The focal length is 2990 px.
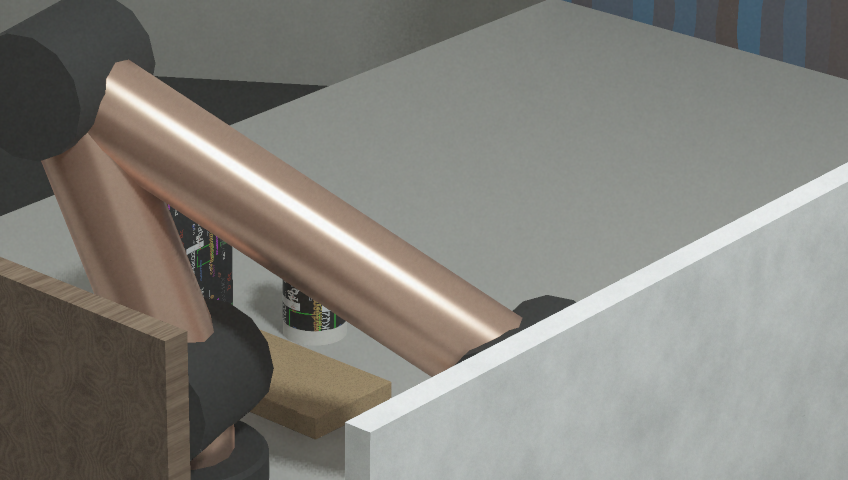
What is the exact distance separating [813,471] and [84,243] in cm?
65.1

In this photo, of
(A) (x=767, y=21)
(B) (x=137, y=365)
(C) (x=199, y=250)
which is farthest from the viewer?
(A) (x=767, y=21)

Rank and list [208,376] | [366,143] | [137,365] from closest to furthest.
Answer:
[137,365]
[208,376]
[366,143]

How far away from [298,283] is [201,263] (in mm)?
360

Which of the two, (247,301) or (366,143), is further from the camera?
(366,143)

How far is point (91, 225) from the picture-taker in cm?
247.5

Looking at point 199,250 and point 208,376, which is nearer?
point 208,376

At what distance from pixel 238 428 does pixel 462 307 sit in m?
0.265

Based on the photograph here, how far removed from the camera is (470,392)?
6.082 ft

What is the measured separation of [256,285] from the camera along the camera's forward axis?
2.963 metres

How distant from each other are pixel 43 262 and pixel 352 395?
18.10 inches

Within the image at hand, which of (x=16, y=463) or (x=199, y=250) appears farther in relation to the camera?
(x=199, y=250)

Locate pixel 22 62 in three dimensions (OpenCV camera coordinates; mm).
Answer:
(-325, -144, 2424)

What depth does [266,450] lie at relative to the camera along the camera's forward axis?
257.2cm

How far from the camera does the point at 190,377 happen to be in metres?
2.472

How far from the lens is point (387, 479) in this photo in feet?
5.940

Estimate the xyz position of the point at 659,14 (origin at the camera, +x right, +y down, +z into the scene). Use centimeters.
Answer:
(28.9, -27.6, 366.7)

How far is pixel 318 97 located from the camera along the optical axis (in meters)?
3.440

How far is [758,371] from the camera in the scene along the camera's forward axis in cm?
212.5

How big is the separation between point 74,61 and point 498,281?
2.262 feet

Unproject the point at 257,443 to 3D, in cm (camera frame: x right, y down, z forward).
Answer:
(-14.4, 17.5, 258.0)

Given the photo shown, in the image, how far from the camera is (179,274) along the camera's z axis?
8.204ft

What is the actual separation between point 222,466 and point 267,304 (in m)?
0.404
